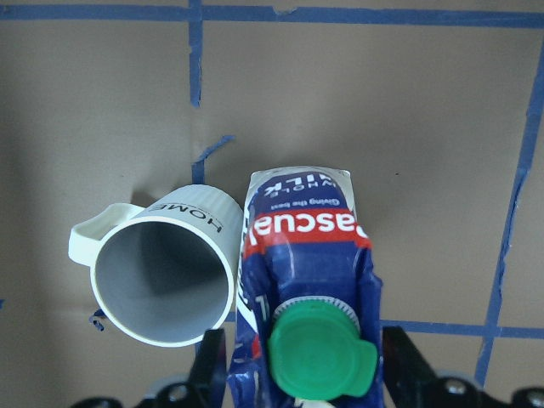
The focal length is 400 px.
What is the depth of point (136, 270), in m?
0.27
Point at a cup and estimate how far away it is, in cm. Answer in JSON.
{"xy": [161, 259], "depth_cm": 30.8}
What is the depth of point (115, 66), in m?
0.29
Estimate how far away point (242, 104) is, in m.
0.29
